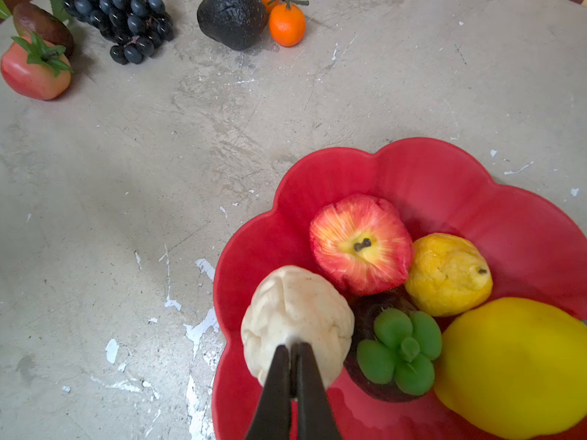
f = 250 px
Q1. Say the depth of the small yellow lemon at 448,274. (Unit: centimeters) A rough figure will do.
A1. roughly 16 centimeters

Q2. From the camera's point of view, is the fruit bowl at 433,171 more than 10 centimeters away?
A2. yep

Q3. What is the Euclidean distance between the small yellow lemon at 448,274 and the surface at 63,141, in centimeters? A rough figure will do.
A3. roughly 40 centimeters

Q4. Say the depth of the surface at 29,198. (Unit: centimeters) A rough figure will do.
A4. roughly 25 centimeters

